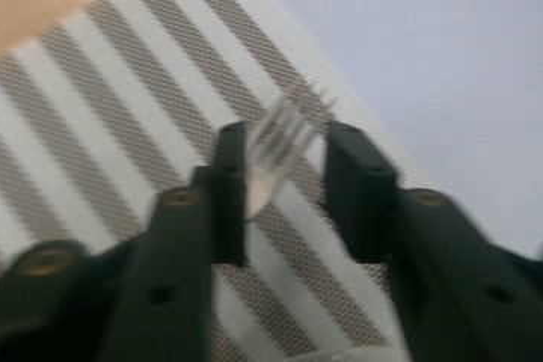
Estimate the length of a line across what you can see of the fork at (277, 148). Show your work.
Real size: about 2.2 cm
Endpoints: (252, 131), (296, 161)
Size in pixels = sqrt((296 - 252)^2 + (161 - 131)^2) = 53 px
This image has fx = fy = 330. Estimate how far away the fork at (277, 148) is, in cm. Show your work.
Distance = focal length * real size / size in pixels = 330 * 2.2 / 53 = 13.7 cm
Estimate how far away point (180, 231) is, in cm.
6.6
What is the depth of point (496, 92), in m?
0.156
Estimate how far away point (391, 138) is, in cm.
14.4
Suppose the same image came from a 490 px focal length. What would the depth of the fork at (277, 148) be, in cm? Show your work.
Distance = focal length * real size / size in pixels = 490 * 2.2 / 53 = 20.3 cm
